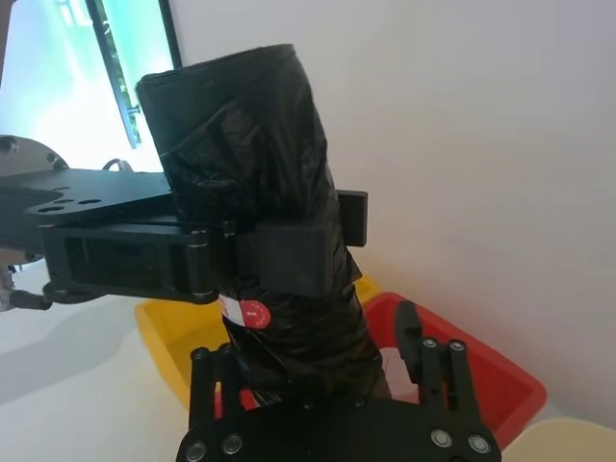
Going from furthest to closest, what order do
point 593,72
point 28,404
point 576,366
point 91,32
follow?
point 91,32
point 28,404
point 576,366
point 593,72

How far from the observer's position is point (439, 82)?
34.7 centimetres

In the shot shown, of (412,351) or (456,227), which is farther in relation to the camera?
(456,227)

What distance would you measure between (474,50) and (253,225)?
0.295 metres

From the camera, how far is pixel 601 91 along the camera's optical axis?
0.834 feet

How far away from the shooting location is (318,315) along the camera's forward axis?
4.66 inches

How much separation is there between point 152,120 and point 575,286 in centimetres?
34.9

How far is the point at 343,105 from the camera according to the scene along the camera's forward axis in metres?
0.453

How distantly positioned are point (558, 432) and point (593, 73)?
256 millimetres

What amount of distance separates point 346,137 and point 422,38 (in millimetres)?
145

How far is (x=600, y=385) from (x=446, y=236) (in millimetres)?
182

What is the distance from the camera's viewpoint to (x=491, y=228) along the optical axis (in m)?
0.354

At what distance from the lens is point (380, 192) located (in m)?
0.450

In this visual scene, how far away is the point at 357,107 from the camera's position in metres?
0.437

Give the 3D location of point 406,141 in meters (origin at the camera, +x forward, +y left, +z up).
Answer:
(0.399, -0.102, 0.094)

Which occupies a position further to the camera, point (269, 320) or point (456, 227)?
point (456, 227)

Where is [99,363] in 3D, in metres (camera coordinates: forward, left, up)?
(0.447, 0.251, -0.158)

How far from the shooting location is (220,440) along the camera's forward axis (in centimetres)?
10.0

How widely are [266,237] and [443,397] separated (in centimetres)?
7.7

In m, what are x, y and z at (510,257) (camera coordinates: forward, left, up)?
(0.349, -0.186, -0.025)

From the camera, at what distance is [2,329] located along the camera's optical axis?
0.513m

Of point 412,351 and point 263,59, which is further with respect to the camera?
point 412,351

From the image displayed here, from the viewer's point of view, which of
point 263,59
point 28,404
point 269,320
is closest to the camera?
point 263,59
